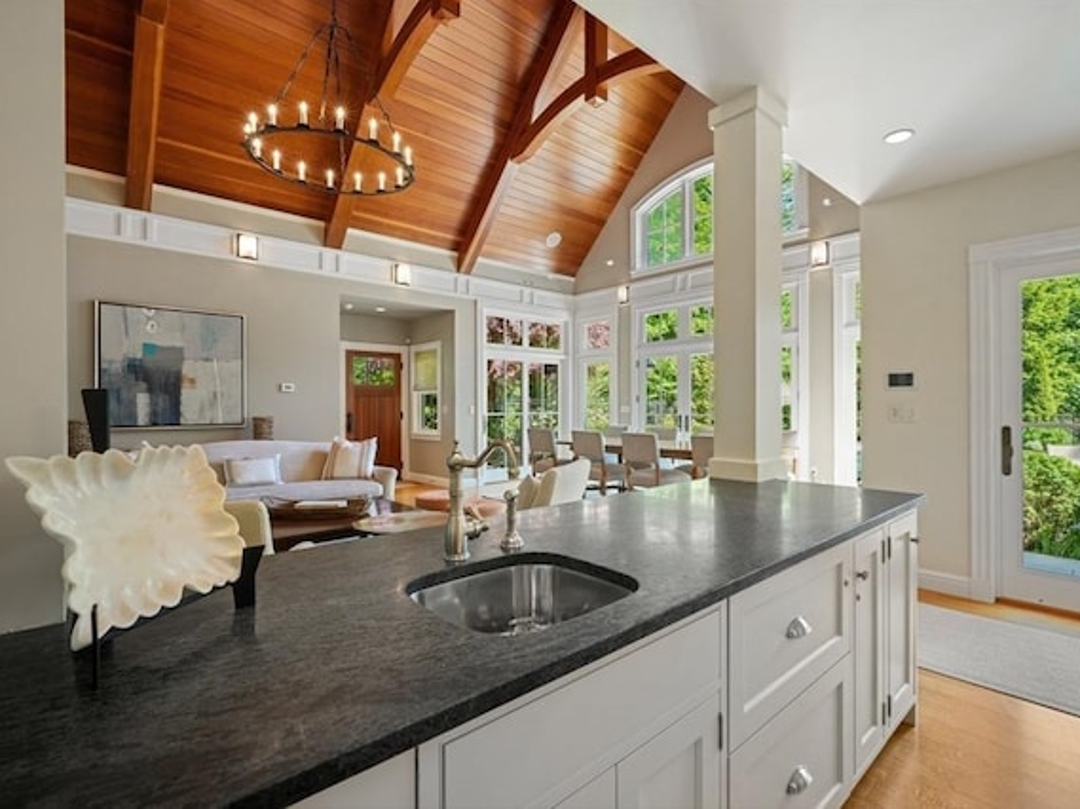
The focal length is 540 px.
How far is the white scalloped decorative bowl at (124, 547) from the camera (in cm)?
73.0
